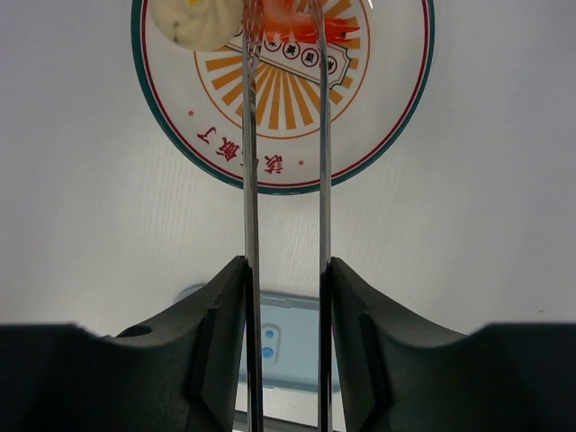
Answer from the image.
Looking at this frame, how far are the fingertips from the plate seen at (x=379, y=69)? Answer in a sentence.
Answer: The straight-line distance between the gripper tips and the plate seen at (x=379, y=69) is 17.1 centimeters.
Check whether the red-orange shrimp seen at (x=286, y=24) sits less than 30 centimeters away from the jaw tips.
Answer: Yes.
